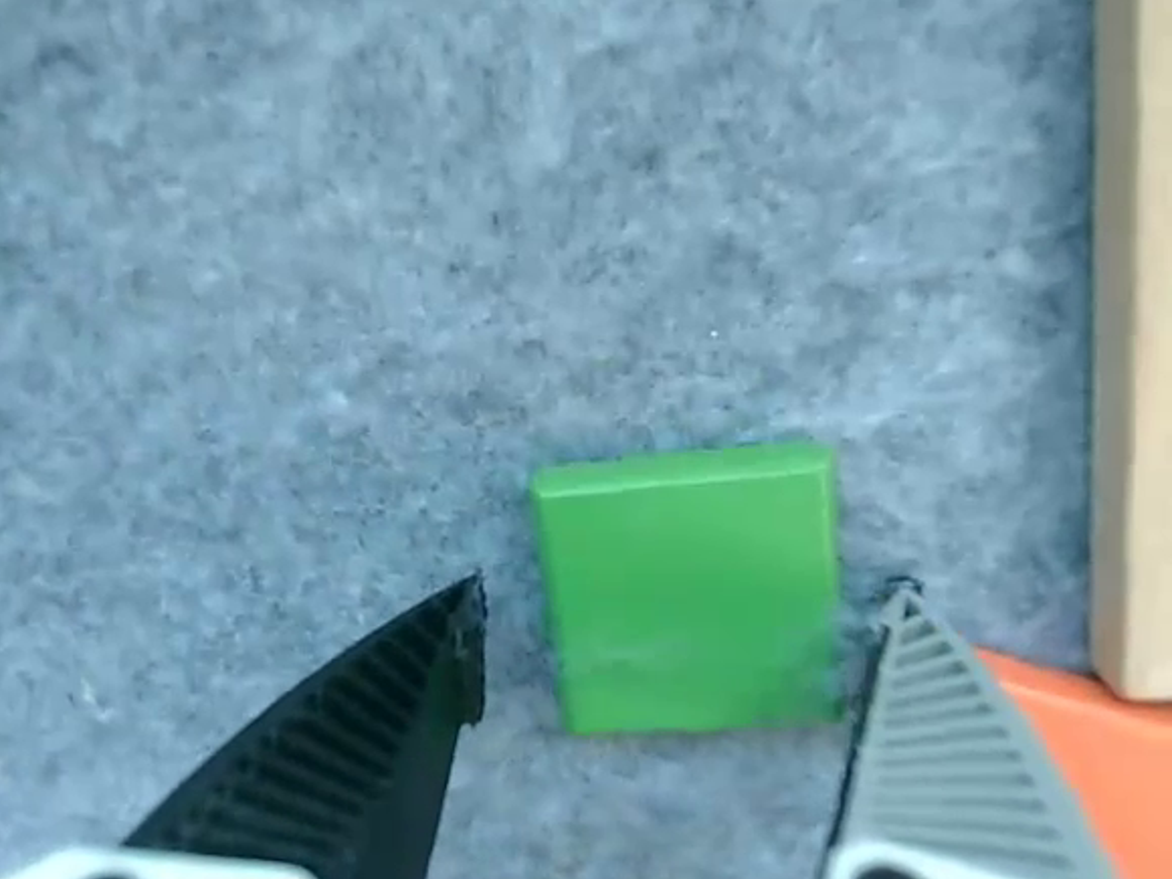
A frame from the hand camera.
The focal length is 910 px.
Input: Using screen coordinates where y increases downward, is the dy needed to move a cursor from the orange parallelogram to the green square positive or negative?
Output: Negative.
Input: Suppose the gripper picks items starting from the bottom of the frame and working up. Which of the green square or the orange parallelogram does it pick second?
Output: The green square.
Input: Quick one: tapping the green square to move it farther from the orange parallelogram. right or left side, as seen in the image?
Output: Right.
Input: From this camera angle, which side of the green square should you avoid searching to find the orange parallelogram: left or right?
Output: Left.
